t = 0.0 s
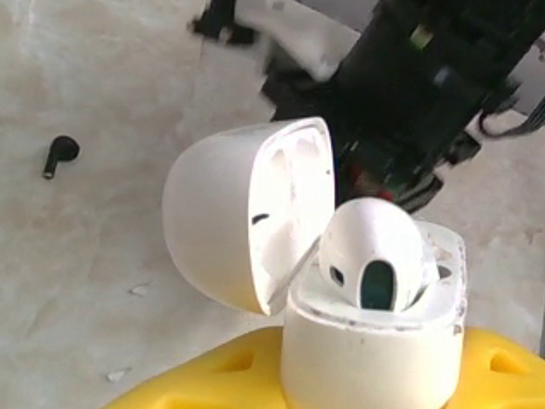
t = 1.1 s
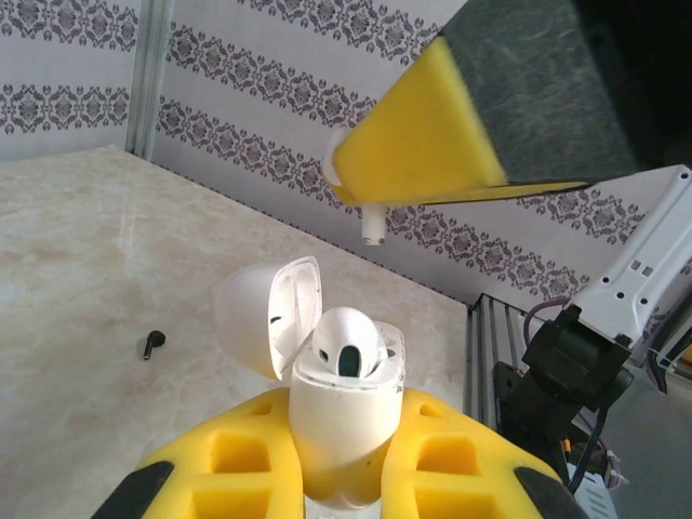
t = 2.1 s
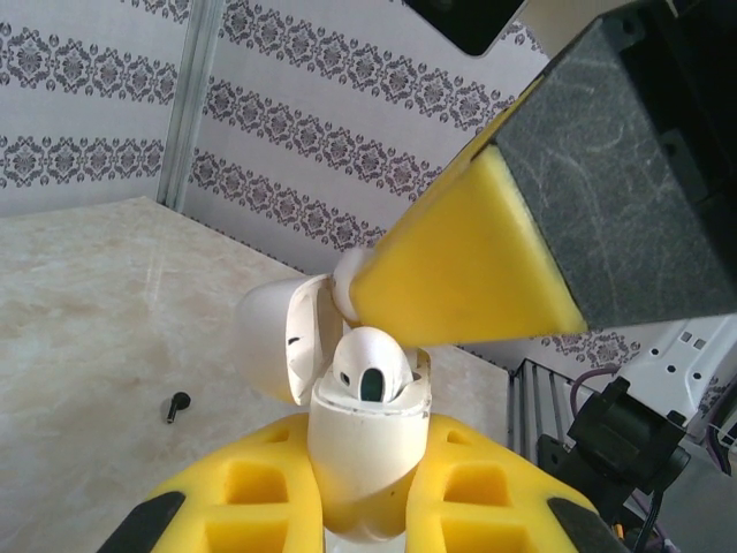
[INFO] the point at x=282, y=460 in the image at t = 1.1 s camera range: 2.5 in
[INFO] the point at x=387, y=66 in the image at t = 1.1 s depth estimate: 26.9 in
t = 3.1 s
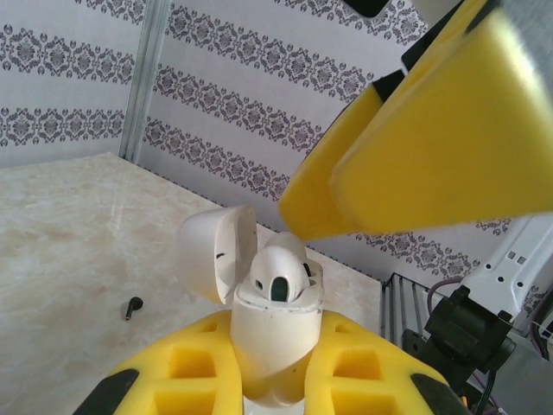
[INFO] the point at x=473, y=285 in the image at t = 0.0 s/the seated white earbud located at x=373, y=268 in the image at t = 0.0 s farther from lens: The point at x=473, y=285 in the image at t = 0.0 s
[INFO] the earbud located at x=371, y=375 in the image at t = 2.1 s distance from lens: 2.9 in
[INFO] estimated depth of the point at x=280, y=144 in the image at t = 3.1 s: 30.6 in
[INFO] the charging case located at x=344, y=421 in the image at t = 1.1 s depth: 2.7 in
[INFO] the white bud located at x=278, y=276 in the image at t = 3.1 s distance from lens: 2.8 in
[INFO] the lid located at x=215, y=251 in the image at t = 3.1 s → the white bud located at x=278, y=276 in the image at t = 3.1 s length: 0.6 in
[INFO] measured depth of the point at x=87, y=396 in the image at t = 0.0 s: 12.4 in
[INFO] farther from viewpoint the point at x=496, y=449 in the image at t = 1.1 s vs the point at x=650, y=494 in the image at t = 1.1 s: The point at x=650, y=494 in the image at t = 1.1 s
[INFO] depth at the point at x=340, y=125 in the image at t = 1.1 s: 29.1 in
